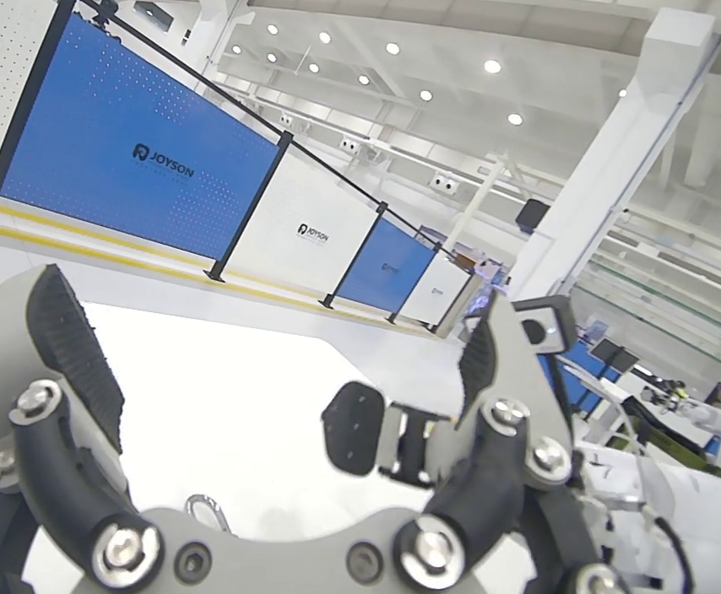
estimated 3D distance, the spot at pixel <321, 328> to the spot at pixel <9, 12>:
2.63 m.
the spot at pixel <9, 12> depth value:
1.31 m.
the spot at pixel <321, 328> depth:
3.24 m.
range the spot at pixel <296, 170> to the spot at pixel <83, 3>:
1.64 m.
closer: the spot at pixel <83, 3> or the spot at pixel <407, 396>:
The spot at pixel <83, 3>.
